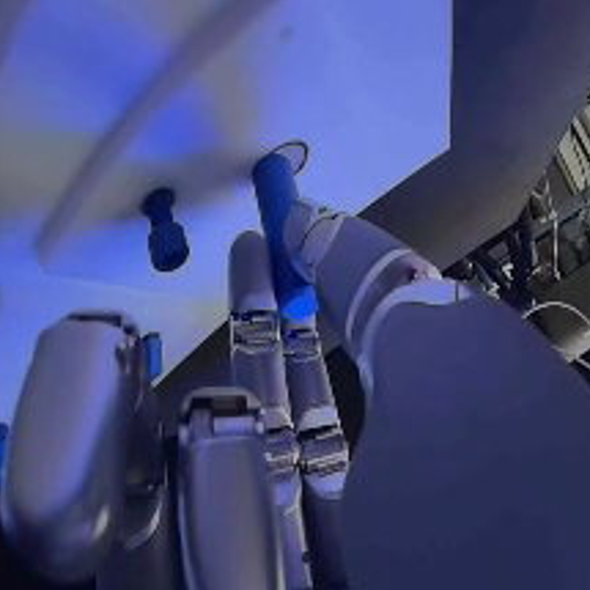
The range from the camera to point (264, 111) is 5 inches.
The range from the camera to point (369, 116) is 6 inches.
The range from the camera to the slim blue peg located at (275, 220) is 5 inches.
